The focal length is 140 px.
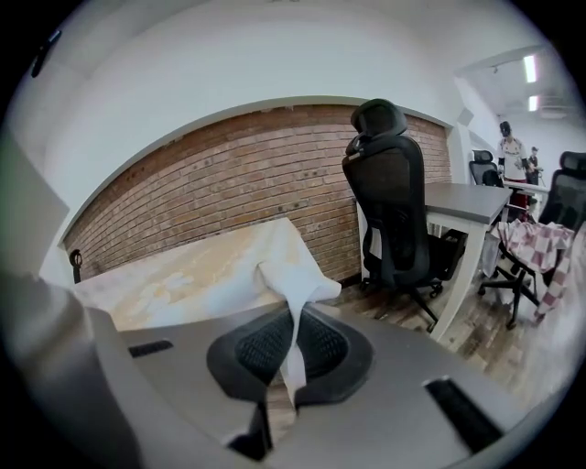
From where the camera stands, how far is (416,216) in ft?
1.394

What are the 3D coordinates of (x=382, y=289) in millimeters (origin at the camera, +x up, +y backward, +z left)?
(-469, -1008, -723)

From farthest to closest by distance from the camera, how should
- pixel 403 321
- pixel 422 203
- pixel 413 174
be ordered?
pixel 403 321 → pixel 422 203 → pixel 413 174

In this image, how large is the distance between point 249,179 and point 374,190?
2.345 ft

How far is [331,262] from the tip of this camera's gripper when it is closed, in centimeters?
102.9

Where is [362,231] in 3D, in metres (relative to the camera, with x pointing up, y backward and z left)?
(0.021, -0.988, -0.499)

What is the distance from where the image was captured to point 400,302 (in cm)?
82.6

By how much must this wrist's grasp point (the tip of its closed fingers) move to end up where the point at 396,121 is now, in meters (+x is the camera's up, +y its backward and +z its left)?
(0.471, -0.252, -0.380)

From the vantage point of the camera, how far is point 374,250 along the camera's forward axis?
0.692 meters

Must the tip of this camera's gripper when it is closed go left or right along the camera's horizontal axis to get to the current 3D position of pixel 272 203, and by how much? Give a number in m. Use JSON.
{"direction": "left", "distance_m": 0.147}

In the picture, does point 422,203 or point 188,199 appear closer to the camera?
point 422,203

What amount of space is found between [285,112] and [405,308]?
1584 mm

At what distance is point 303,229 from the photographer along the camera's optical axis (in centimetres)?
96.5

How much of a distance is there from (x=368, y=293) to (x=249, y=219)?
109.4 cm

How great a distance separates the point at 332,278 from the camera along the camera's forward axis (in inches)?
44.29

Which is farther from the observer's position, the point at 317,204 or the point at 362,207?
the point at 317,204

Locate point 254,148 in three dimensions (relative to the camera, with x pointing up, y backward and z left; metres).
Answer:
(0.538, -0.773, 0.265)

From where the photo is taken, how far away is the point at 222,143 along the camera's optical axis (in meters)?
0.728

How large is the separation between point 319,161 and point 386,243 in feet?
2.153

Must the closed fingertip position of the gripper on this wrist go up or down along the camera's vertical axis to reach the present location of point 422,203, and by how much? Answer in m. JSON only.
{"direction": "up", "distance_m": 0.161}

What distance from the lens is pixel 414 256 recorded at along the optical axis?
499mm

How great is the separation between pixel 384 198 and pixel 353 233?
0.544m

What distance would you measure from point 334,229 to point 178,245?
1172 mm

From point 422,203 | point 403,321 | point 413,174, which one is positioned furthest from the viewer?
point 403,321

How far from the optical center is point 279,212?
90.5 cm

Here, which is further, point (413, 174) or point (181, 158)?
point (181, 158)

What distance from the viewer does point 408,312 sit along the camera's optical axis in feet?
2.385
